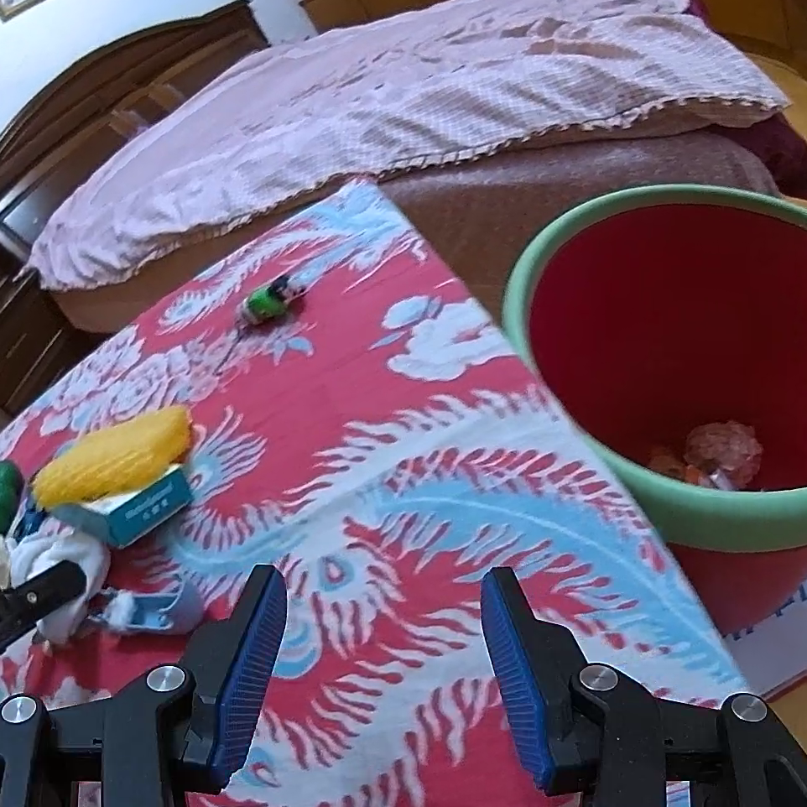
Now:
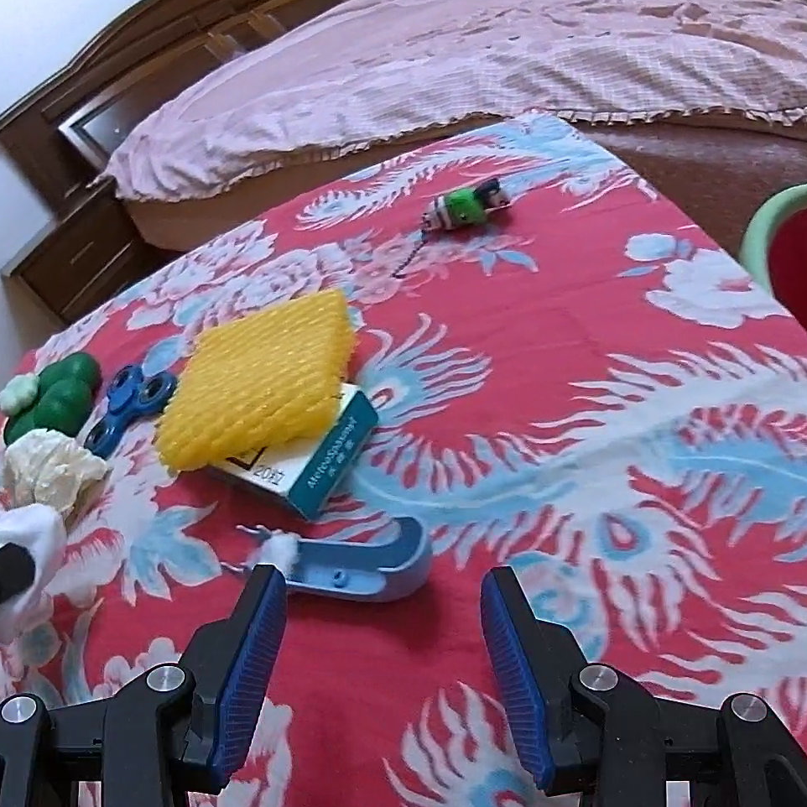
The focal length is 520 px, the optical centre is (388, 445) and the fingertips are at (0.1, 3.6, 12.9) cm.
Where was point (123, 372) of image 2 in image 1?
[36, 476]
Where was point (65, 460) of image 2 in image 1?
out of view
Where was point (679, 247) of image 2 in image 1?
[429, 307]
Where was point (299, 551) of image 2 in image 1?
[135, 604]
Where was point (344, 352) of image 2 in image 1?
[175, 447]
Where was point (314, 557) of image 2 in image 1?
[147, 607]
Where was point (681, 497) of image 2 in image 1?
[380, 536]
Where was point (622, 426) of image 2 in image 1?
[345, 484]
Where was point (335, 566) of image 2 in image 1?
[158, 613]
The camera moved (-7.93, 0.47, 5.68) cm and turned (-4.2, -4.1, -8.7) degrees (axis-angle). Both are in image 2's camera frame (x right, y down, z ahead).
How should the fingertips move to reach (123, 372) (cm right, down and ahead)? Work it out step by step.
Same point in image 1: (36, 476)
Lens distortion: too large to triangulate
Estimated depth ≈ 30.0 cm
Right of the camera ≈ -17.0 cm
Down from the camera ≈ -4.6 cm
Offset = (right, down, depth) − fingertips = (-17.0, -4.6, 30.0) − (0.1, 3.6, 12.9) = (-17.1, -8.2, 17.1) cm
If I closed now, would that point be between the fingertips? no
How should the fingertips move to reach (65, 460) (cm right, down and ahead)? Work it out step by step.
Same point in image 1: out of view, so can't triangulate
Estimated depth ≈ 23.3 cm
Right of the camera ≈ -16.8 cm
Down from the camera ≈ 0.8 cm
Offset = (right, down, depth) − fingertips = (-16.8, 0.8, 23.3) − (0.1, 3.6, 12.9) = (-16.9, -2.8, 10.4) cm
If I closed now, would that point be between the fingertips? no
